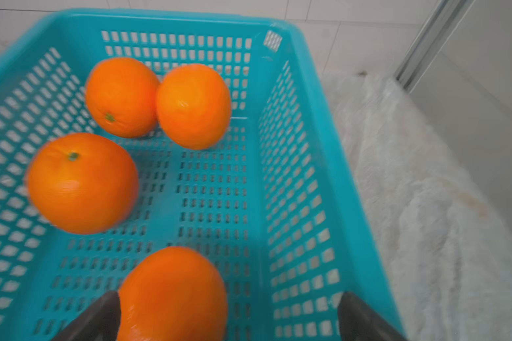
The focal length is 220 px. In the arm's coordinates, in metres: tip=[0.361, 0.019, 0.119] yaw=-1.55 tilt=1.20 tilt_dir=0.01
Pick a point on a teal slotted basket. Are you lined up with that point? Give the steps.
Teal slotted basket: pixel (257, 201)
Where the gripper would land if lowered straight down: (227, 325)
Error right in the picture ≈ 0.031 m
Error up in the picture ≈ 0.109 m
Picture right, in the arm's axes = (cos(yaw), sin(yaw)) = (cos(-1.55), sin(-1.55)) = (0.021, -1.000)
Picture up, in the arm's axes = (-sin(yaw), cos(yaw)) = (1.000, 0.021)
Move = error right × picture right + error up × picture up = 0.031 × (0.021, -1.000) + 0.109 × (1.000, 0.021) = (0.110, -0.029) m
Goal = tip + move = (0.361, 0.019) + (0.110, -0.029) = (0.471, -0.010) m
Distance to move = √(0.110² + (-0.029)²) = 0.114 m
Lined up (within 0.02 m)? 0.114 ≥ 0.02, so no
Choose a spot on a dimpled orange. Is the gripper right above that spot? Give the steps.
Dimpled orange: pixel (193, 102)
Where the gripper would land if lowered straight down: (227, 325)
Error right in the picture ≈ -0.032 m
Error up in the picture ≈ 0.153 m
Picture right, in the arm's axes = (cos(yaw), sin(yaw)) = (cos(-1.55), sin(-1.55)) = (0.021, -1.000)
Picture up, in the arm's axes = (-sin(yaw), cos(yaw)) = (1.000, 0.021)
Move = error right × picture right + error up × picture up = -0.032 × (0.021, -1.000) + 0.153 × (1.000, 0.021) = (0.152, 0.035) m
Goal = tip + move = (0.361, 0.019) + (0.152, 0.035) = (0.513, 0.054) m
Distance to move = √(0.152² + 0.035²) = 0.156 m
Lined up (within 0.02 m)? 0.156 ≥ 0.02, so no
